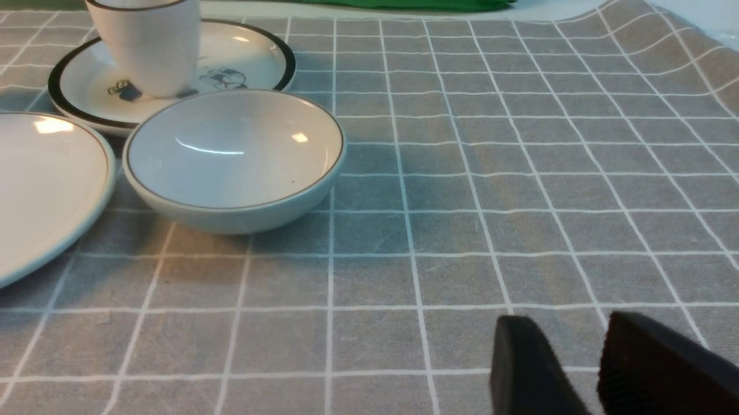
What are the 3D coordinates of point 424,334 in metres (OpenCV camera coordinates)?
(0.024, 0.062, 0.276)

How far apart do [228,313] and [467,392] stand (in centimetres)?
13.0

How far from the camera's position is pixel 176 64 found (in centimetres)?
40.8

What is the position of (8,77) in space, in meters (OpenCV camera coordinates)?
(-0.322, -0.121, 0.453)

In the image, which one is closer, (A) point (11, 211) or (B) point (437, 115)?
(A) point (11, 211)

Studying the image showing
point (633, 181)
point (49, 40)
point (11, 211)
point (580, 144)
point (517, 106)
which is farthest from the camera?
point (49, 40)

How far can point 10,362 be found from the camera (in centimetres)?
25.3

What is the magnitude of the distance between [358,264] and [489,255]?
0.266ft

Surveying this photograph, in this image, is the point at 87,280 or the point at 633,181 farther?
the point at 633,181

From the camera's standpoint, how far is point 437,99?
1.506ft

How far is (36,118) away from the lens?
0.37 metres

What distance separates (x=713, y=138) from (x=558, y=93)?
0.423 ft

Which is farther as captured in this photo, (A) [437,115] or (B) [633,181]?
(A) [437,115]

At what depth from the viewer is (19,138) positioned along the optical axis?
1.200 ft

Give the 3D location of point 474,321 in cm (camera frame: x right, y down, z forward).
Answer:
(5.1, 5.7, 28.4)

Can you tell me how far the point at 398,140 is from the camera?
0.41 m

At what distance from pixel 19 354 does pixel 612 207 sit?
0.36 m

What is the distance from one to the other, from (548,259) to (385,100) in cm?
20.9

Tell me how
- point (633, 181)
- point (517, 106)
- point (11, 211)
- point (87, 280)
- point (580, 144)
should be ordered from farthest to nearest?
point (517, 106)
point (580, 144)
point (633, 181)
point (11, 211)
point (87, 280)

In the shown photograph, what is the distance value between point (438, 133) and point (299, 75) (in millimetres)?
149

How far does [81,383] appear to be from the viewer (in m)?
0.25

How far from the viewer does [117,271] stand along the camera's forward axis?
29.9 centimetres

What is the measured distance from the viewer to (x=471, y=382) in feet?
0.84
